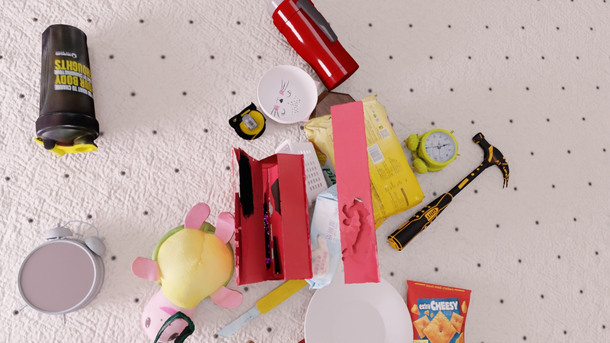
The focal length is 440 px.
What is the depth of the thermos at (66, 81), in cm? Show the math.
Edge pixels: (70, 25), (63, 155)
Real span across the view ≈ 22.4 cm
Span in pixels = √((70 - 63)² + (155 - 25)²) = 130 px
Depth = focal length × real span / span in pixels = 440 × 22.4 / 130 = 75.8 cm
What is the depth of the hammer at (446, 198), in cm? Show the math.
Edge pixels: (489, 143), (398, 250)
Real span across the view ≈ 28.3 cm
Span in pixels = √((489 - 398)² + (250 - 143)²) = 140 px
Depth = focal length × real span / span in pixels = 440 × 28.3 / 140 = 88.9 cm
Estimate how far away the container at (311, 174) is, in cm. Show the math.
Edge pixels: (287, 139), (322, 191)
Real span across the view ≈ 11.7 cm
Span in pixels = √((322 - 287)² + (191 - 139)²) = 63 px
Depth = focal length × real span / span in pixels = 440 × 11.7 / 63 = 81.7 cm
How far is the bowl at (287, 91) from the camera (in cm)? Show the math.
Edge pixels: (256, 94), (318, 94)
Real span across the view ≈ 11.9 cm
Span in pixels = 318 - 256 = 62 px
Depth = focal length × real span / span in pixels = 440 × 11.9 / 62 = 84.5 cm
